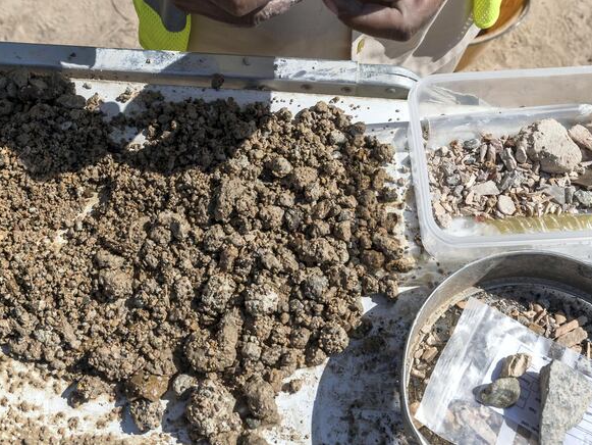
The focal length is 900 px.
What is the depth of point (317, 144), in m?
0.62
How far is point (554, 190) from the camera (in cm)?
62.8
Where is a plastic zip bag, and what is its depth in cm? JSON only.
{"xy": [521, 421], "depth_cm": 57.2}
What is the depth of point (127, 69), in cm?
63.4
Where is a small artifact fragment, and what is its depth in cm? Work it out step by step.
Pixel: (550, 146)
Endpoints: (526, 128), (576, 165)
Span in pixels = √((576 - 526)² + (165 - 128)²) = 62 px
Physical span ≈ 4.4 cm
Distance = focal length × physical span / span in pixels = 900 × 4.4 / 62 = 63.9 cm
